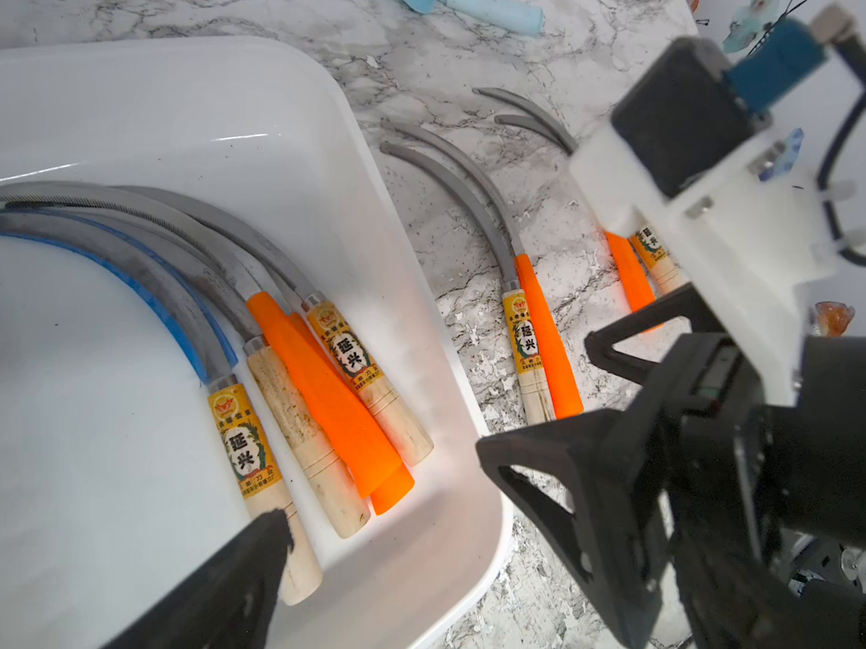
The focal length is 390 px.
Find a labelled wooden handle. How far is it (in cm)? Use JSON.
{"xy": [323, 466], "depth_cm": 24.8}
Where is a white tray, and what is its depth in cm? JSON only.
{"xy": [75, 497], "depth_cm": 22.1}
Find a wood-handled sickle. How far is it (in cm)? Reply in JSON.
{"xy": [51, 226], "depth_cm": 23.6}
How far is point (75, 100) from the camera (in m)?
0.229
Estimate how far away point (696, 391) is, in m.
0.109
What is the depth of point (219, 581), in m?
0.070
